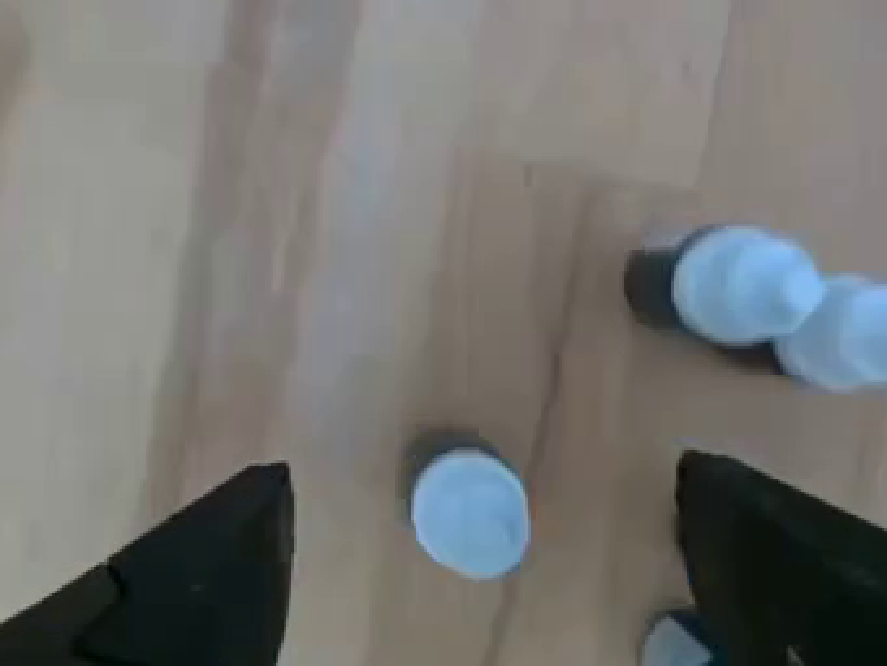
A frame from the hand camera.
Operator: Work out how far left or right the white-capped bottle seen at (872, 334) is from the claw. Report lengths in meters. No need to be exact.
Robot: 0.06 m to the right
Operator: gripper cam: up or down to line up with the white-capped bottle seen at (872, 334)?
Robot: up
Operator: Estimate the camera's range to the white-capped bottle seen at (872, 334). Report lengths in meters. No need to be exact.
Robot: 0.12 m
